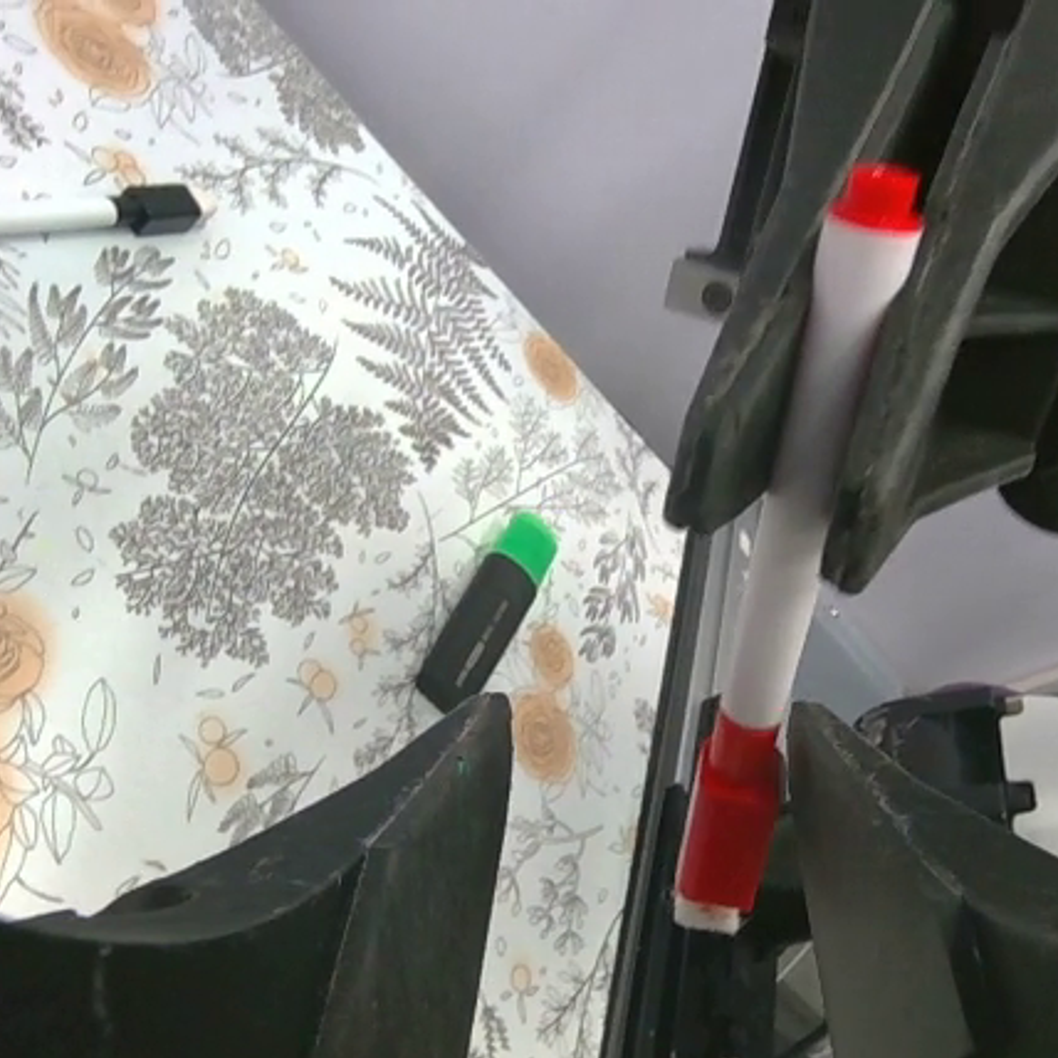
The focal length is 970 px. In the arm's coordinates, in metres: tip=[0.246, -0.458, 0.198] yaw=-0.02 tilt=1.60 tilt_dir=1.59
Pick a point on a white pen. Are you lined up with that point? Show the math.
White pen: pixel (144, 208)
Spot straight below the gripper: (90, 982)
Error right in the image ~ -0.090 m (measured parallel to the ground, though from here the point appears right of the landing spot)
Error up in the image ~ 0.225 m
Image right, in the arm's axes = (cos(yaw), sin(yaw)) = (cos(-0.02), sin(-0.02)) = (1.000, -0.020)
Image up, in the arm's axes = (-sin(yaw), cos(yaw)) = (0.020, 1.000)
Move = error right * image right + error up * image up = -0.090 * (1.000, -0.020) + 0.225 * (0.020, 1.000) = (-0.085, 0.227) m
Goal = tip + move = (0.246, -0.458) + (-0.085, 0.227) = (0.161, -0.231) m
Distance to move = sqrt((-0.085)**2 + 0.227**2) = 0.242 m
Lined up (within 0.02 m)? 0.242 >= 0.02, so no
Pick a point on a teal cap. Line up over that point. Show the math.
Teal cap: pixel (530, 542)
Spot straight below the gripper: (90, 982)
Error right in the image ~ 0.094 m
Error up in the image ~ 0.211 m
Image right, in the arm's axes = (cos(yaw), sin(yaw)) = (cos(-0.02), sin(-0.02)) = (1.000, -0.020)
Image up, in the arm's axes = (-sin(yaw), cos(yaw)) = (0.020, 1.000)
Move = error right * image right + error up * image up = 0.094 * (1.000, -0.020) + 0.211 * (0.020, 1.000) = (0.098, 0.209) m
Goal = tip + move = (0.246, -0.458) + (0.098, 0.209) = (0.344, -0.249) m
Distance to move = sqrt(0.098**2 + 0.209**2) = 0.231 m
Lined up already (within 0.02 m)? 0.231 >= 0.02, so no
